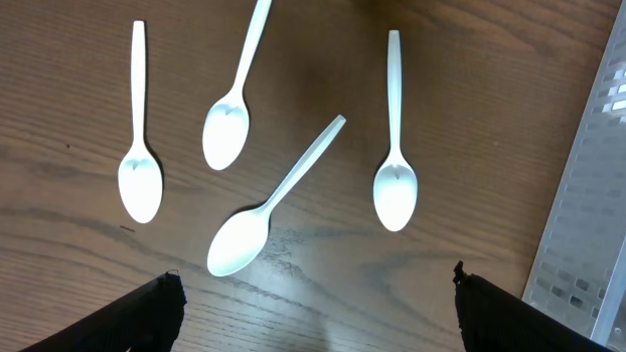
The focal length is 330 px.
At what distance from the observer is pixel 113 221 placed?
283 mm

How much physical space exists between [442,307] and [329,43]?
0.250 m

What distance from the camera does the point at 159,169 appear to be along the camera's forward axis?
0.914ft

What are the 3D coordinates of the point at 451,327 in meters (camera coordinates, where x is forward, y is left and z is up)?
(0.289, -0.124, -0.136)

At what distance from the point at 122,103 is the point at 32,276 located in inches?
6.78

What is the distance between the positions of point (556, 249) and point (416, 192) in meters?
0.123

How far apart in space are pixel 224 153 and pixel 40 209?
6.65 inches

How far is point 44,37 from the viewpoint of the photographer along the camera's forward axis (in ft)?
0.901

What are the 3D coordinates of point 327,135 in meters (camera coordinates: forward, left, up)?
(0.279, -0.012, 0.035)

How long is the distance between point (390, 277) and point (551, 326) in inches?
9.11

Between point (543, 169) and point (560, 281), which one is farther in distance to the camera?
point (543, 169)

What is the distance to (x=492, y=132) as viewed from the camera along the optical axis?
0.916 ft

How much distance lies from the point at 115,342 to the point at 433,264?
0.875 ft

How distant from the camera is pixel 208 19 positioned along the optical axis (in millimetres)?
274

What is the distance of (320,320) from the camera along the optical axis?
0.289m

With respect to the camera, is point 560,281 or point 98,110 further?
point 98,110

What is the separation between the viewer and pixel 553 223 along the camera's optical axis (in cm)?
27.7

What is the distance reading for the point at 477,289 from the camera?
0.276 ft

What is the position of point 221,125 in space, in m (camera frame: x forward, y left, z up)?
(0.275, 0.076, 0.043)

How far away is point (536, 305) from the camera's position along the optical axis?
266 mm
